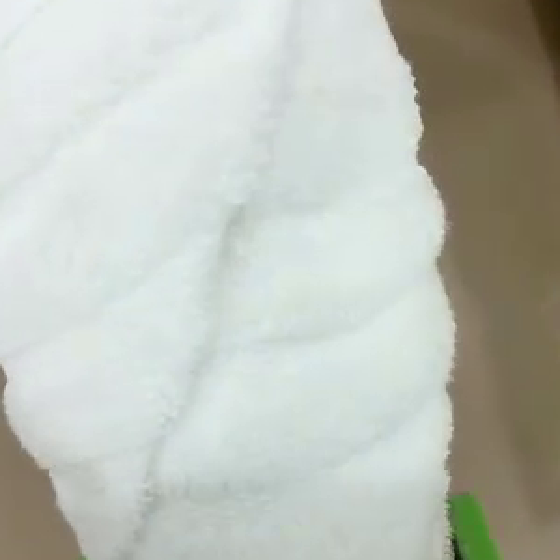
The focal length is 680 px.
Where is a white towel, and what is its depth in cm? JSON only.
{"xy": [154, 129], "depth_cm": 7.6}
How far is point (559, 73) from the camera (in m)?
0.171
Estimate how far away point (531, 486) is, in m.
0.213
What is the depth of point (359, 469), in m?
0.096
